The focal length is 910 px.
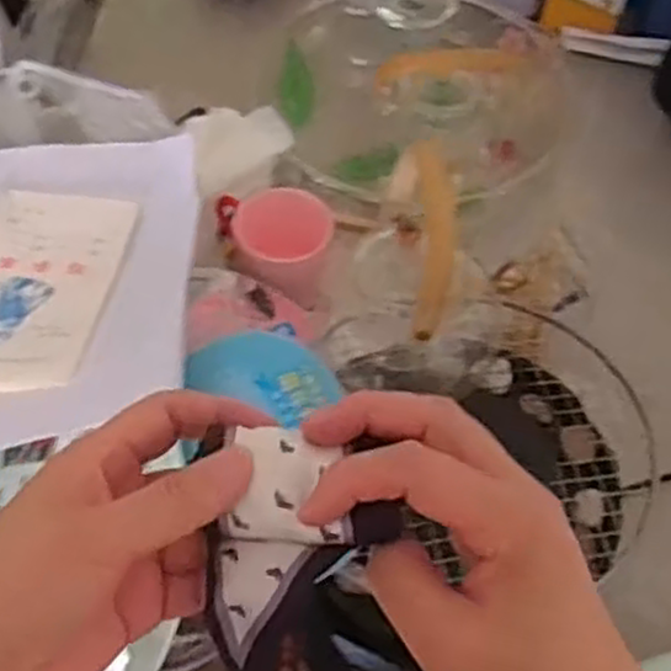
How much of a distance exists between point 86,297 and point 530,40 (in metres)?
0.573

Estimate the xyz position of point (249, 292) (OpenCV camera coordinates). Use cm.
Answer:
(-7.4, -3.6, 77.0)

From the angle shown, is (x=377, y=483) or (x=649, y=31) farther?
(x=649, y=31)

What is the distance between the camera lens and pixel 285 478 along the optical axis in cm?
30.5

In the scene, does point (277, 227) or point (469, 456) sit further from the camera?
point (277, 227)

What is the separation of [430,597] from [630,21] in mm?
1013

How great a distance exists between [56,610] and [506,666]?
0.141m

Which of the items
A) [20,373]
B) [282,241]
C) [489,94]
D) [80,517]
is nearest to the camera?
[80,517]

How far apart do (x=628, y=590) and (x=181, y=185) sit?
491mm

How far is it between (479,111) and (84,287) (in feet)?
1.347

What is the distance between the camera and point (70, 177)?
2.563ft

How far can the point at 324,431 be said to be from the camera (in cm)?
31.4

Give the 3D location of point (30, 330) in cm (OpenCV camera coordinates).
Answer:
(-23.4, -0.3, 68.9)

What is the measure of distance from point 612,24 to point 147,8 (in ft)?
1.905

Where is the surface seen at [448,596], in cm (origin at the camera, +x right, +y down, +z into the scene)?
(3.6, 8.3, 28.6)

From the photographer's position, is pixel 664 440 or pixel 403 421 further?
pixel 664 440

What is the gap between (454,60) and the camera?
2.930ft

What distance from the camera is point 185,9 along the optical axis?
1.195 meters

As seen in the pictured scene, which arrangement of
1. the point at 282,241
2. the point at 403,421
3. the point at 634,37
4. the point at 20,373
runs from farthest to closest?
the point at 634,37
the point at 282,241
the point at 20,373
the point at 403,421

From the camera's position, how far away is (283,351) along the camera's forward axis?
68.5cm

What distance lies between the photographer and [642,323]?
824 millimetres

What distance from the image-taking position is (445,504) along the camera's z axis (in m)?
0.284

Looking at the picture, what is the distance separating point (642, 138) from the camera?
110.8 cm
